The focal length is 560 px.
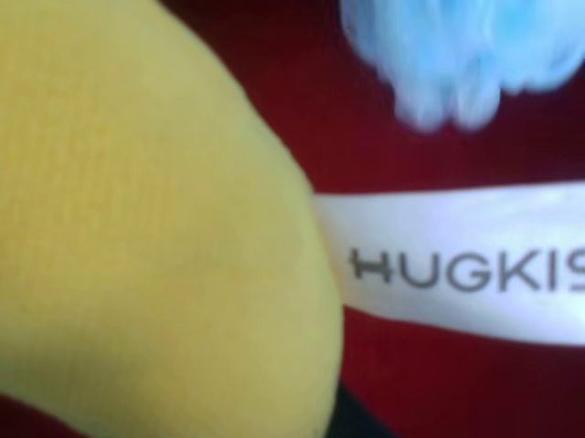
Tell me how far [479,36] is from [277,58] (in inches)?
4.11

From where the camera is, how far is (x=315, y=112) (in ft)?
0.992

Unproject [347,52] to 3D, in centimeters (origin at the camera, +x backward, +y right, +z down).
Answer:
(-30.3, 2.7, -9.6)

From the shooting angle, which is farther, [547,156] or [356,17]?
[547,156]

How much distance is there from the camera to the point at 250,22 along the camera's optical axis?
11.36 inches

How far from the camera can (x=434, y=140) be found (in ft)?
1.055

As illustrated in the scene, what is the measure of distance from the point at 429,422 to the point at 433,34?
22.3 centimetres

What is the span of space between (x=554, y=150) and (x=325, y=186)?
0.145m

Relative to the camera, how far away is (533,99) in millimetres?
333

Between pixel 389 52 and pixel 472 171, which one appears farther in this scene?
pixel 472 171

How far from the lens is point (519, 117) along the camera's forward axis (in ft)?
1.091

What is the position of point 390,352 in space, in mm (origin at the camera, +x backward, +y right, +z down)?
(-329, 54, 72)

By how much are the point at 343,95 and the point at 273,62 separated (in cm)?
4.1

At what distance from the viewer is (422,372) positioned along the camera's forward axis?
33.6 centimetres

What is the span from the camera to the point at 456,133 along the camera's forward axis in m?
0.324

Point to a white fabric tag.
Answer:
(457,264)

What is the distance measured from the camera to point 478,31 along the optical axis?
234 millimetres
